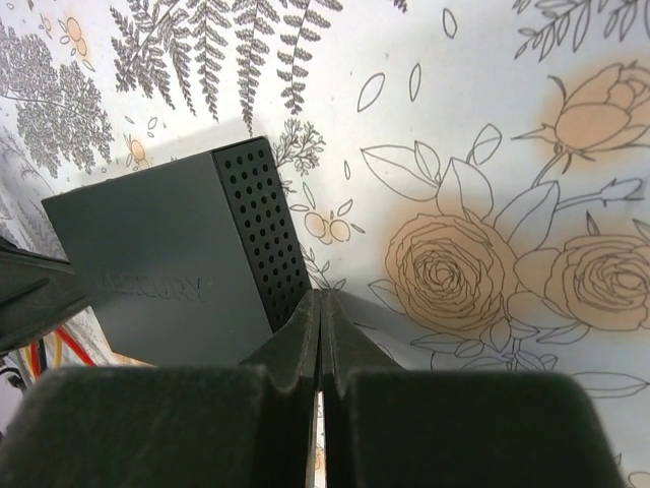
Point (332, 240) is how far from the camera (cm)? It's 13.9 cm away.
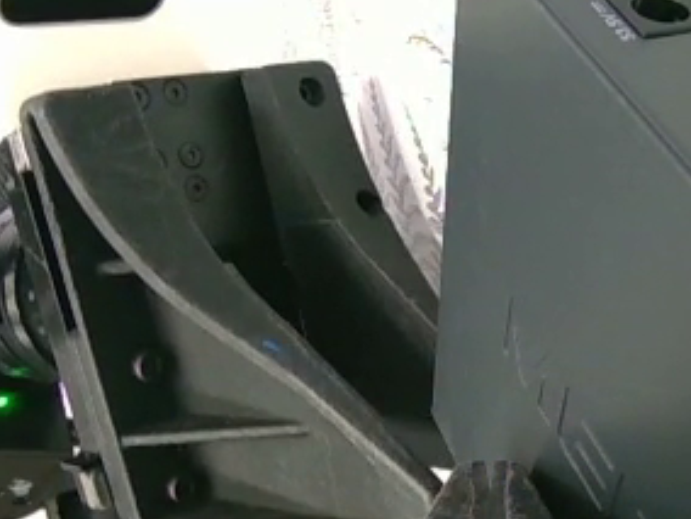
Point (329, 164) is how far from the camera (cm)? It's 24.4 cm away.
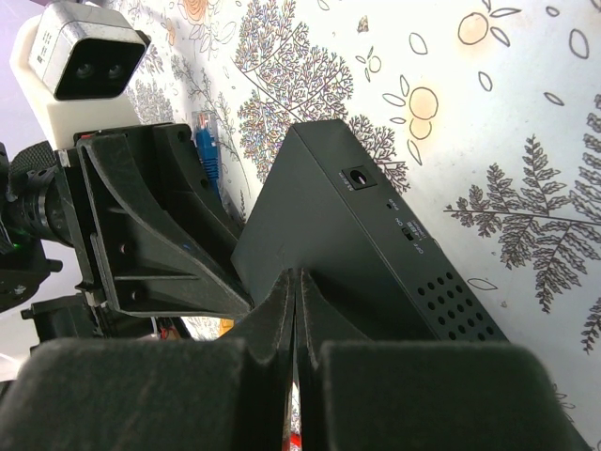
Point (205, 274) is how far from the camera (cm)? It's 19.4 cm away.
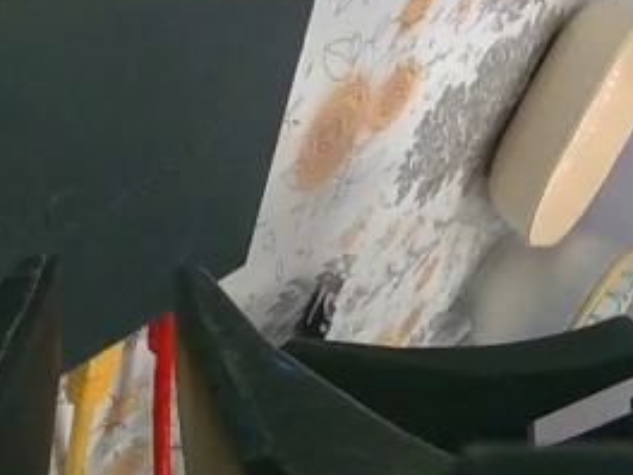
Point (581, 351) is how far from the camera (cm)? It's 34.5 cm away.
